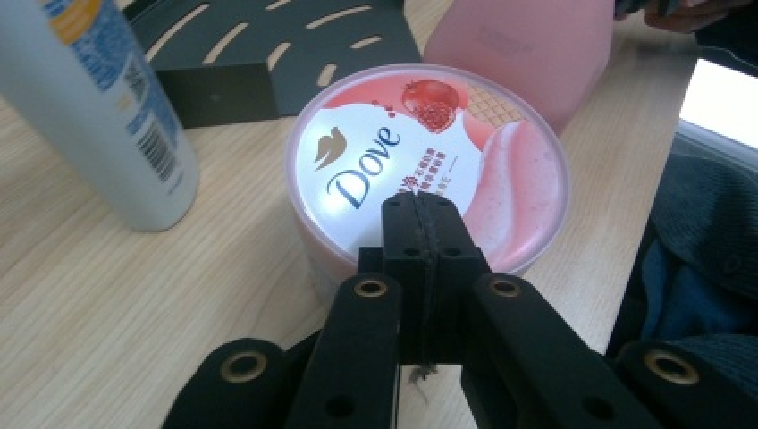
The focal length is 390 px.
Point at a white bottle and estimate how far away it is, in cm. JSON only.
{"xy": [99, 108], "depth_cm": 13.4}
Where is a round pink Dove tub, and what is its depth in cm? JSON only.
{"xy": [428, 176], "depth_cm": 11.5}
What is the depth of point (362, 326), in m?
0.06
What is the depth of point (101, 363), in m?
0.16
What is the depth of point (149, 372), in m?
0.16
